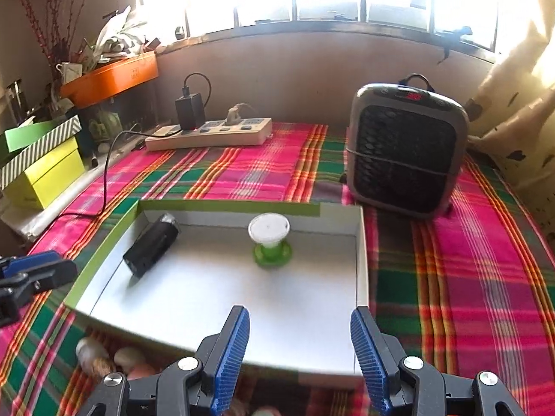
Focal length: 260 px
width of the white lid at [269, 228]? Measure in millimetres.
34 mm, roughly.

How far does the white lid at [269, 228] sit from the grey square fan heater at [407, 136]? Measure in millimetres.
Just about 150 mm.

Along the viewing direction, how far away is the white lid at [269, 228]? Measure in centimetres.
It's about 21.3 cm away.

